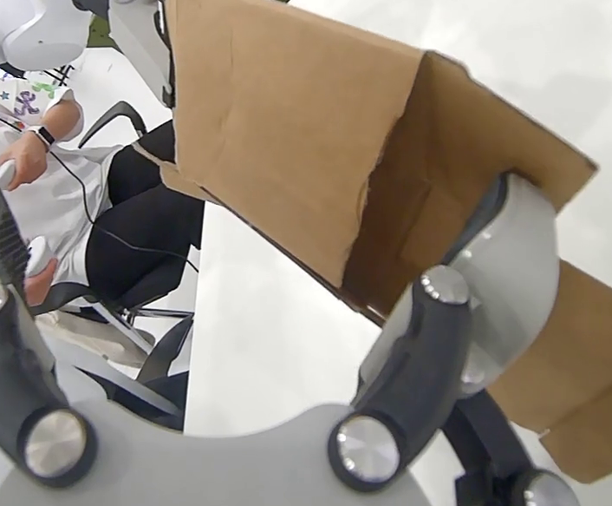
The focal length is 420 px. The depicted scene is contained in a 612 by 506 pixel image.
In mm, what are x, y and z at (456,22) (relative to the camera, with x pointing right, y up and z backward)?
(119, 178, -315)

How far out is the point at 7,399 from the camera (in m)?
0.06

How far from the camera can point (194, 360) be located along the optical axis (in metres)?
0.43

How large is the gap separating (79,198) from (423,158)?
91.0 centimetres

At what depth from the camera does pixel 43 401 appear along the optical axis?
0.07 m

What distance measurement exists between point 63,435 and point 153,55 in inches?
5.14

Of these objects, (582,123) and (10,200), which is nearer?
(582,123)

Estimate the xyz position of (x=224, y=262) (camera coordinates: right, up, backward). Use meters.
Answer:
(-0.091, -0.011, -0.451)

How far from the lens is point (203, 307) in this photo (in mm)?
455

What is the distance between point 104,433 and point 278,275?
322 millimetres

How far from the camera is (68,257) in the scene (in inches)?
32.17

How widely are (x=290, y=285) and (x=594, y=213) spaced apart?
219 millimetres

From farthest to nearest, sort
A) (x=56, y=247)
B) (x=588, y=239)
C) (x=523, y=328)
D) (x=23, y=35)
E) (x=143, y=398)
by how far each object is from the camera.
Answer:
1. (x=56, y=247)
2. (x=143, y=398)
3. (x=23, y=35)
4. (x=588, y=239)
5. (x=523, y=328)

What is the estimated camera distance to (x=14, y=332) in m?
0.07

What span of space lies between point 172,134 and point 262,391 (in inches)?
23.87

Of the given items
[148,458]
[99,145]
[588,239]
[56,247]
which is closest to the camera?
[148,458]

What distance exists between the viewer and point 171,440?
0.214ft

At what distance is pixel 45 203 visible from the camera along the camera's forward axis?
2.596ft

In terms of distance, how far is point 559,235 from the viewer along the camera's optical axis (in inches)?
9.29

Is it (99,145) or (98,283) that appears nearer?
(98,283)

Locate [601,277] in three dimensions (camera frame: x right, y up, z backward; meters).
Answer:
(0.136, -0.011, -0.219)

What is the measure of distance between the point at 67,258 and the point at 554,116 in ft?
2.84

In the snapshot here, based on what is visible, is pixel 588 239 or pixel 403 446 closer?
pixel 403 446
